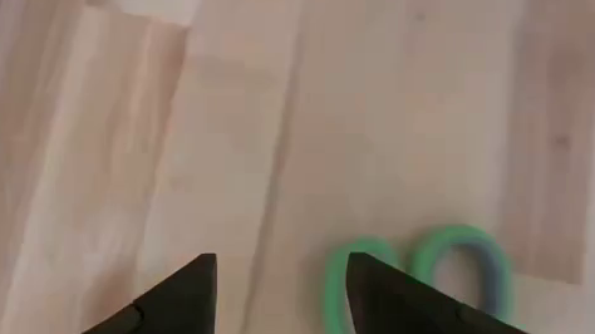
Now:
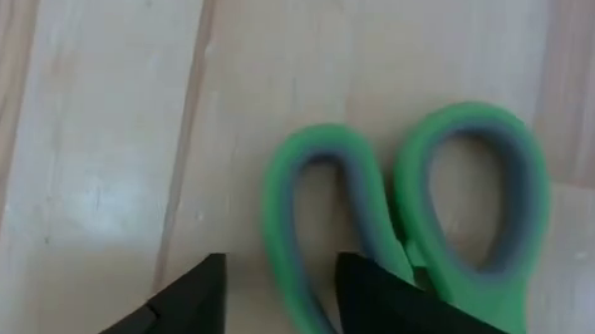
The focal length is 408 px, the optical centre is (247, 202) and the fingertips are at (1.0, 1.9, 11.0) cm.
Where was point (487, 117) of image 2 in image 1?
[472, 236]
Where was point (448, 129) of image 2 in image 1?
[447, 243]
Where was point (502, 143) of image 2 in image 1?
[481, 254]
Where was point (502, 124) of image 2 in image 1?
[481, 241]
